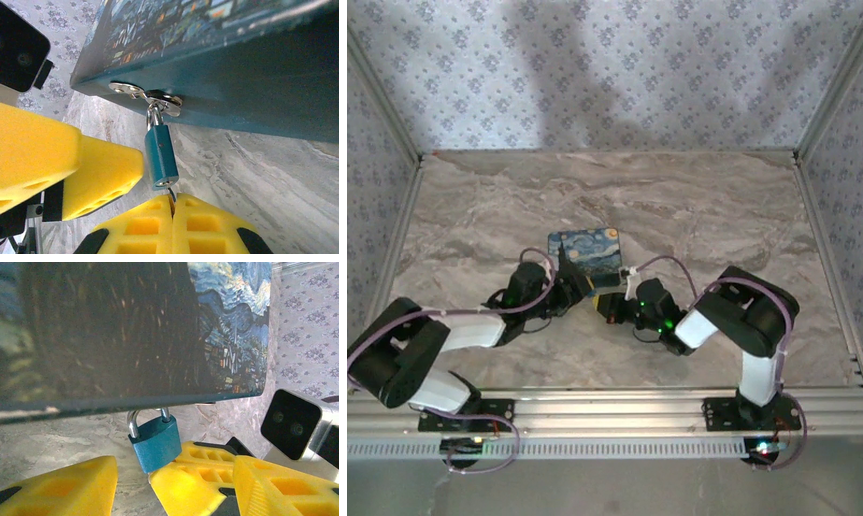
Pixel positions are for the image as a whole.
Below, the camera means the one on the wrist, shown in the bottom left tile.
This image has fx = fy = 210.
Input: How far forward along the gripper's pointing direction does the small blue padlock at <155, 443> sit relative to the gripper's fingertips (mm)? Reply in plain English.
Output: 14 mm or so.
Input: I need to point straight at the small blue padlock at <155, 443>. How much left/right, how much up/down (mm)? Reply in plain English.
Output: 10 mm to the left and 2 mm up, then it's aligned.
